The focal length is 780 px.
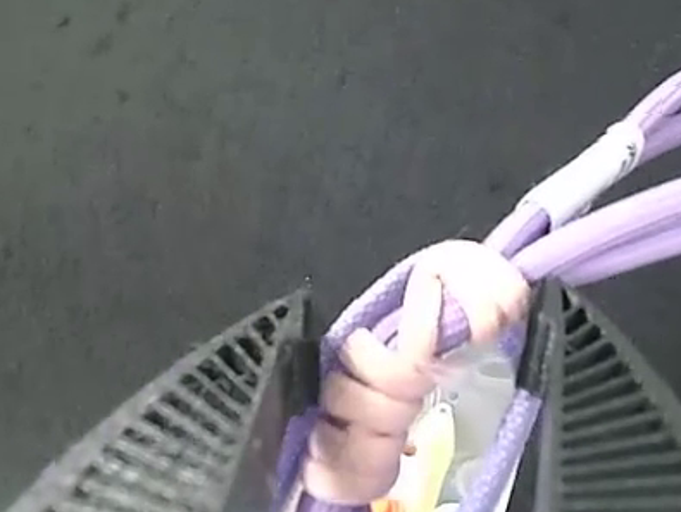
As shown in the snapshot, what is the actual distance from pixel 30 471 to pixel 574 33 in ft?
1.043

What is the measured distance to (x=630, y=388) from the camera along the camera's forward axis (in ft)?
0.348

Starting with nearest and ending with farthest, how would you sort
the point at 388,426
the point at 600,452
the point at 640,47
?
1. the point at 600,452
2. the point at 388,426
3. the point at 640,47

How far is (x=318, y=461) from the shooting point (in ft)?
0.457

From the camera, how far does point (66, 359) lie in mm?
388

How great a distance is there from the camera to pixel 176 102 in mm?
391

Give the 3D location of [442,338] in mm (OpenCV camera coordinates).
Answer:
(17, 13, 128)

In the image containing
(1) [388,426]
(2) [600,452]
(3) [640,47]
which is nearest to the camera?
(2) [600,452]

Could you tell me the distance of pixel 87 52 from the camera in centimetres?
41.9

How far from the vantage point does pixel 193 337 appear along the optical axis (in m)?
0.365

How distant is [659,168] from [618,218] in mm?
182

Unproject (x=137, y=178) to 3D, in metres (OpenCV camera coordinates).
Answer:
(-0.101, -0.039, 0.392)

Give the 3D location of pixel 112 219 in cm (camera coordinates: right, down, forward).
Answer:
(-11.3, -1.8, 39.3)

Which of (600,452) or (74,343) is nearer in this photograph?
(600,452)

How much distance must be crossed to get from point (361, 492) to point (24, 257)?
0.319 metres

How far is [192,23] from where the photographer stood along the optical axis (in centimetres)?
39.6

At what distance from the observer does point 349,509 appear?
5.62 inches

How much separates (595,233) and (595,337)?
2.7 centimetres

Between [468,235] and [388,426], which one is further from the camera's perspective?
[468,235]

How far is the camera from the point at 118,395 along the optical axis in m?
0.373

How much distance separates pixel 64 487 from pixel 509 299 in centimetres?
7.4

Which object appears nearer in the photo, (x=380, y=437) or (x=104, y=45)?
(x=380, y=437)

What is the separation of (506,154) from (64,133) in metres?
0.234
